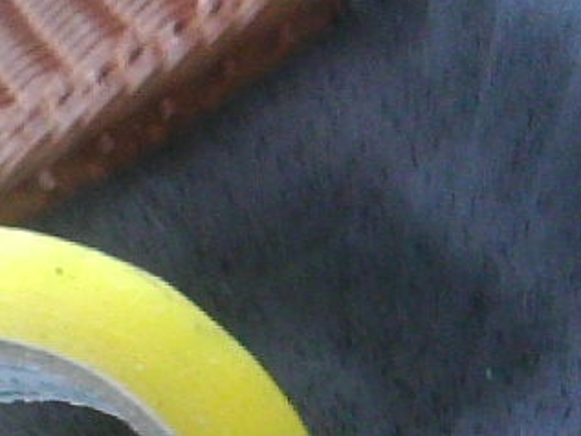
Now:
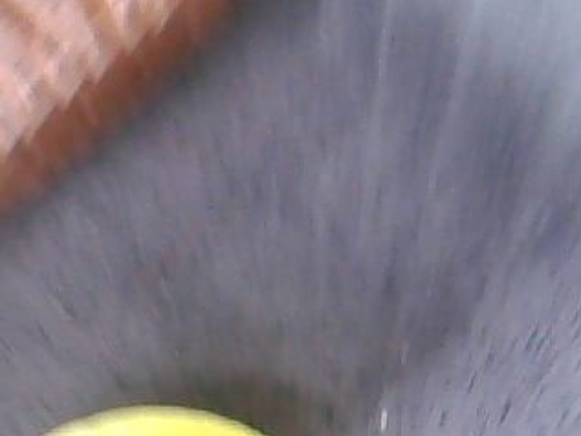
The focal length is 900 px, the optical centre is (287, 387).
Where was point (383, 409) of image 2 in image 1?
[459, 435]
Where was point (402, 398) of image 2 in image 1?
[481, 425]
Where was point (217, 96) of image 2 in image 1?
[302, 94]
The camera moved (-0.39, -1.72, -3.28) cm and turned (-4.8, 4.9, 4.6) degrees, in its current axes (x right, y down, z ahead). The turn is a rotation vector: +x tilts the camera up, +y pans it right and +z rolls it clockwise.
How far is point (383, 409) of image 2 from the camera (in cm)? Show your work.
Same point in image 1: (459, 435)
Lens distortion: small
Without the rotation = (459, 435) rotated by (4.8, -4.9, -4.6) degrees = (381, 349)
Parallax in y = 349 - 409 = -60 px
Pixels from centre = 349 - 387 = -38 px
Depth = (focal length * move down - pixels from centre * move ahead) / parallax = (900 * (-1.72) - (-38) * (-3.28)) / (-60) = (-1548 - 124.64) / (-60) = -1672.64 / (-60) = 27.9 cm
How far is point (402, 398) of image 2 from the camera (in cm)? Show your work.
Same point in image 1: (481, 425)
Lens distortion: small
Without the rotation = (481, 425) rotated by (4.8, -4.9, -4.6) degrees = (401, 337)
Parallax in y = 337 - 398 = -61 px
Pixels from centre = 337 - 387 = -50 px
Depth = (focal length * move down - pixels from centre * move ahead) / parallax = (900 * (-1.72) - (-50) * (-3.28)) / (-61) = (-1548 - 164) / (-61) = -1712 / (-61) = 28.1 cm
